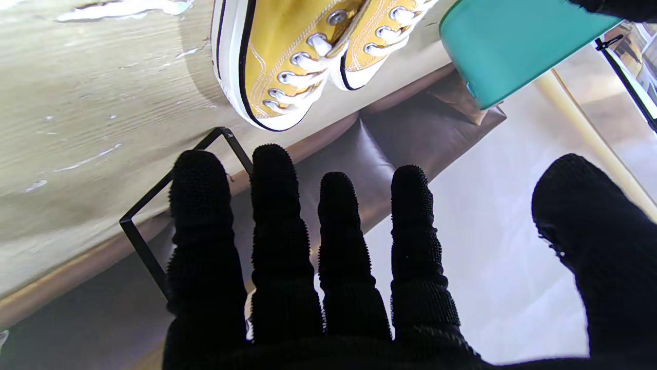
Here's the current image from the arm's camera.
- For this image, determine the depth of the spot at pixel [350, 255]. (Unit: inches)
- 4.7 inches
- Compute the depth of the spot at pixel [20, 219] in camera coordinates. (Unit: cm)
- 22.7 centimeters
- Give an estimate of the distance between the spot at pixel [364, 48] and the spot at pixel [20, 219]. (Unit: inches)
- 12.4 inches
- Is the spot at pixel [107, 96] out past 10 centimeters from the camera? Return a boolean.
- true
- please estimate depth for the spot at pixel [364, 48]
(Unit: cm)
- 22.0 centimeters
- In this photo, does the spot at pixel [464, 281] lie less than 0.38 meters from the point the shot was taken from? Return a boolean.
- false
